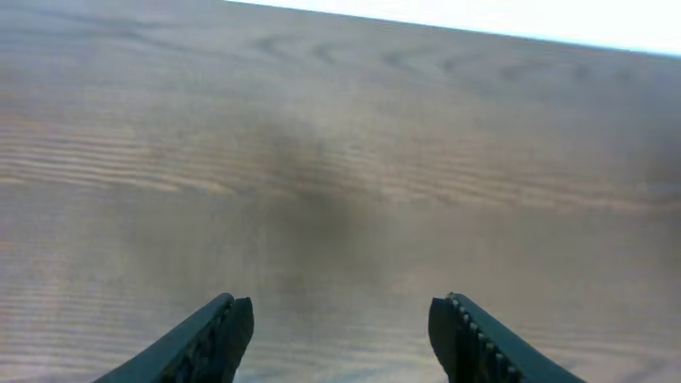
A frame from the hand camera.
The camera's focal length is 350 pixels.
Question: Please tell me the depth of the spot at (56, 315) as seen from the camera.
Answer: The depth is 31.4 centimeters.

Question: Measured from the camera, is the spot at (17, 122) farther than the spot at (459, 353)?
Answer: yes

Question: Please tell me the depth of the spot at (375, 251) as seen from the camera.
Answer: Roughly 38.9 centimeters from the viewpoint.

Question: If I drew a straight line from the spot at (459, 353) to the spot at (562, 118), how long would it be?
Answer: They're about 56.7 centimeters apart.

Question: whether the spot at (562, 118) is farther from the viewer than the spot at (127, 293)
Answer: yes

